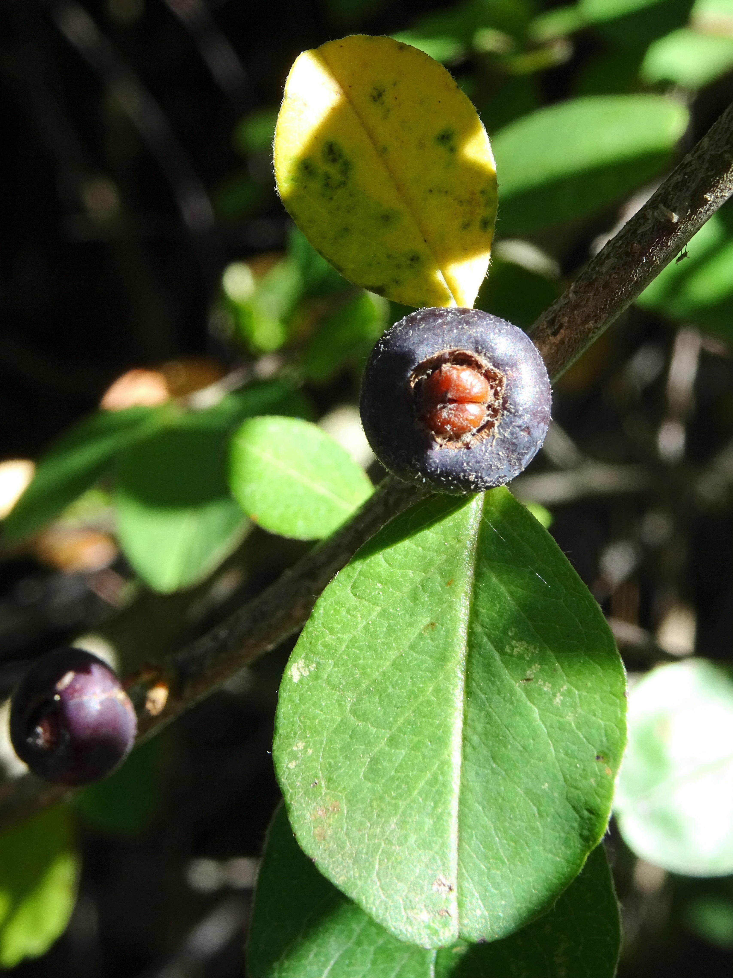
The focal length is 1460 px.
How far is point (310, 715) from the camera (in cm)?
7.2
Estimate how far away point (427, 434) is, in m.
0.07
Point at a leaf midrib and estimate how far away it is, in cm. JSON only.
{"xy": [465, 675], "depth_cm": 7.2}
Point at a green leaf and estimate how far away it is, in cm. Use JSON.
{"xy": [454, 723], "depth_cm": 7.2}
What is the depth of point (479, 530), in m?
0.07
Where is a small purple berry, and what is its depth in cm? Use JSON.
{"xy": [456, 400], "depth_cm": 6.8}
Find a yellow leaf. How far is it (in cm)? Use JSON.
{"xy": [388, 169], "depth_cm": 7.7}
